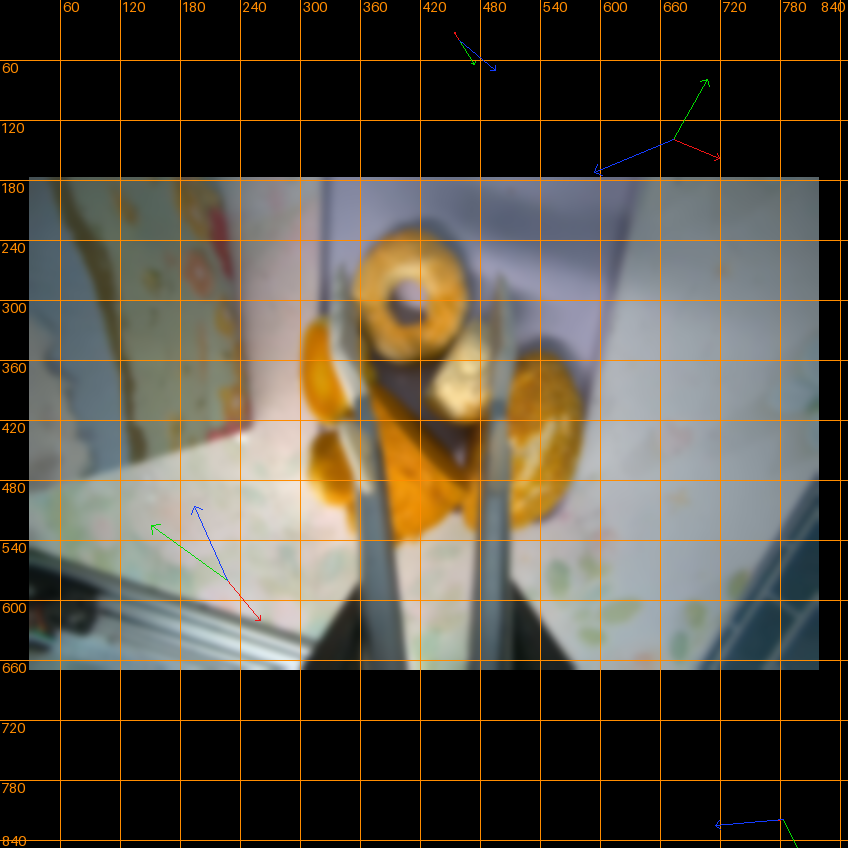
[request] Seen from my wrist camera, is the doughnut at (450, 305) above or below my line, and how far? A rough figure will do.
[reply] 74 mm up
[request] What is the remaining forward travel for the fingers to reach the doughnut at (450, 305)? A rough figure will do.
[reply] 200 mm
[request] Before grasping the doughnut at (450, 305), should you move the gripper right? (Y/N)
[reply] Y
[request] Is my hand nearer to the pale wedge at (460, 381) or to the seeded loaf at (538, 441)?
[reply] The pale wedge
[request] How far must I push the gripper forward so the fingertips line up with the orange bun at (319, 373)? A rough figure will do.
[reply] 176 mm
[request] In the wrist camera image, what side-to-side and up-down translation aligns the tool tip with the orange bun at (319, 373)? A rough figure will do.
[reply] 93 mm left; 24 mm up
